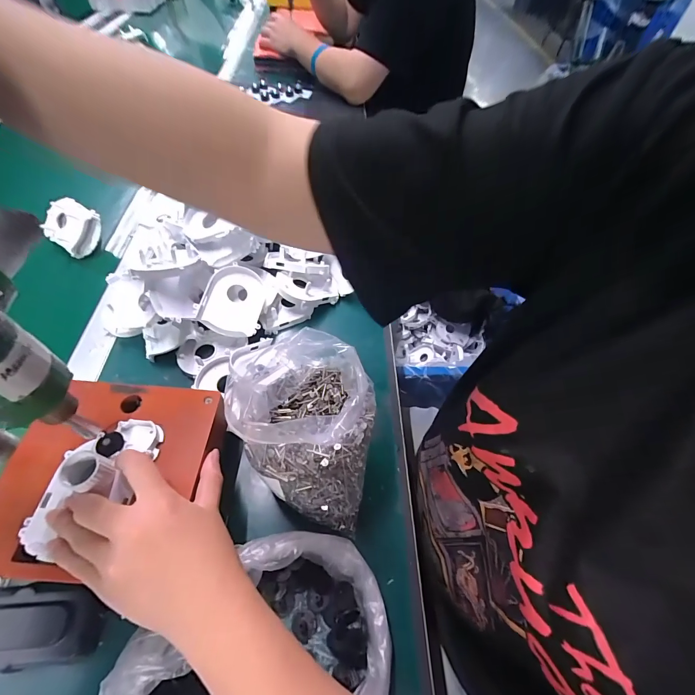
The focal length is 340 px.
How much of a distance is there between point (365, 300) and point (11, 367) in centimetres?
20.5

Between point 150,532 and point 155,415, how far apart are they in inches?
4.41

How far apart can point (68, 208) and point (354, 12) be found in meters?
1.051

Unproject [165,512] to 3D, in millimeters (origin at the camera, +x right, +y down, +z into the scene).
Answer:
(-120, 109, 225)

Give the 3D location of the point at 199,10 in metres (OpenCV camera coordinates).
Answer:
(-0.548, -1.248, 1.267)

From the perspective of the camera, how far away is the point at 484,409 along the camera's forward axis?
0.229m

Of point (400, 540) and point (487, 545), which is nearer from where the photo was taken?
point (487, 545)

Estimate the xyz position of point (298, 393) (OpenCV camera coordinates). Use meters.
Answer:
(-0.044, 0.041, 0.304)

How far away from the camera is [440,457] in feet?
0.945

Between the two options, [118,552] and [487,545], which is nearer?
[118,552]

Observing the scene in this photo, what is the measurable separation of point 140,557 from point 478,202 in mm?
295

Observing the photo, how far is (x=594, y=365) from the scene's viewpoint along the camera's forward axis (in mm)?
188

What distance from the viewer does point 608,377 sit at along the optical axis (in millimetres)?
183

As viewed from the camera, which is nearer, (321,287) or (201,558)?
(201,558)

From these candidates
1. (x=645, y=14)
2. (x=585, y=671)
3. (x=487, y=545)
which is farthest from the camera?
(x=645, y=14)

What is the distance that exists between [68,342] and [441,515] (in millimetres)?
665

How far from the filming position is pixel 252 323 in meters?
0.408

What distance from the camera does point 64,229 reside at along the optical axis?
0.486m

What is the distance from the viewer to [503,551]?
22.6 centimetres

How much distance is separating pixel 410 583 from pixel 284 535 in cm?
12.1

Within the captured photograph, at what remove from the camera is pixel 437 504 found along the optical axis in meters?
0.304

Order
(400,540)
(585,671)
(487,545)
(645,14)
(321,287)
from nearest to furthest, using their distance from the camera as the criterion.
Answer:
1. (585,671)
2. (487,545)
3. (400,540)
4. (321,287)
5. (645,14)

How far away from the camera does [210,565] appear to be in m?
0.222
